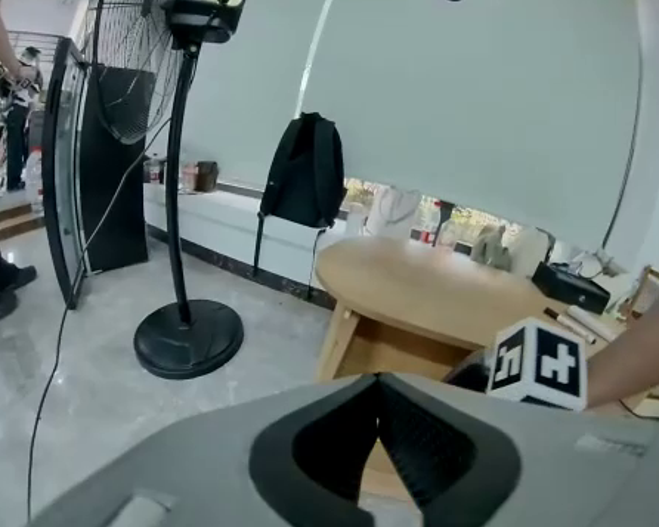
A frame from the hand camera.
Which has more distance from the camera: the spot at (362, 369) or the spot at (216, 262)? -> the spot at (216, 262)
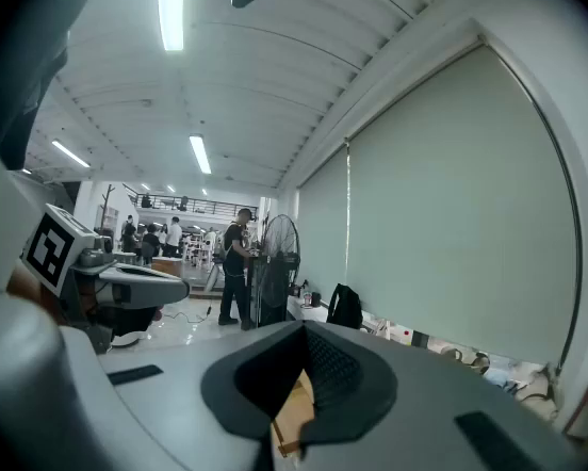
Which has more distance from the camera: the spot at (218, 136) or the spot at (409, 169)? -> the spot at (218, 136)
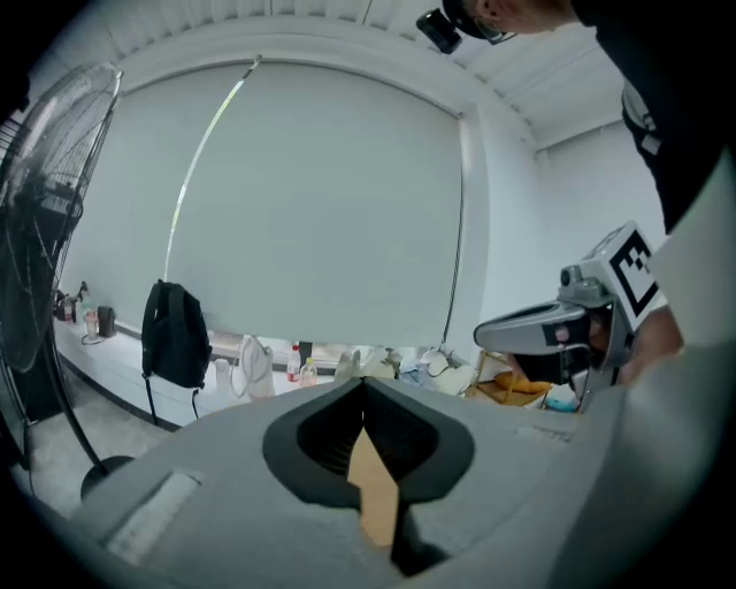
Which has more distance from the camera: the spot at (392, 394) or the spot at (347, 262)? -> the spot at (347, 262)
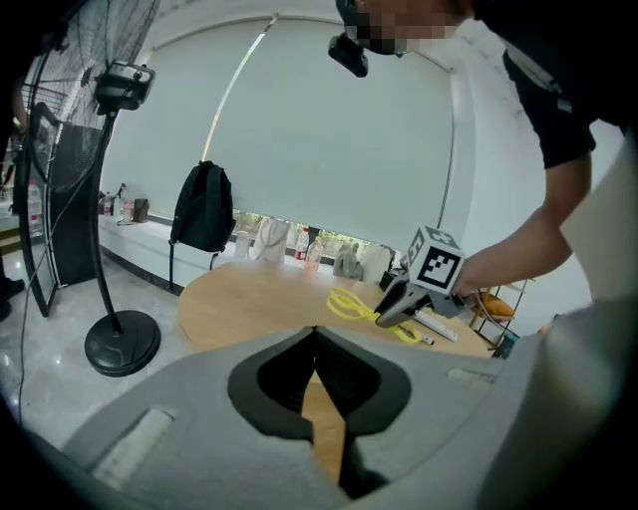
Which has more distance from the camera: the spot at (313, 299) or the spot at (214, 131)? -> the spot at (214, 131)
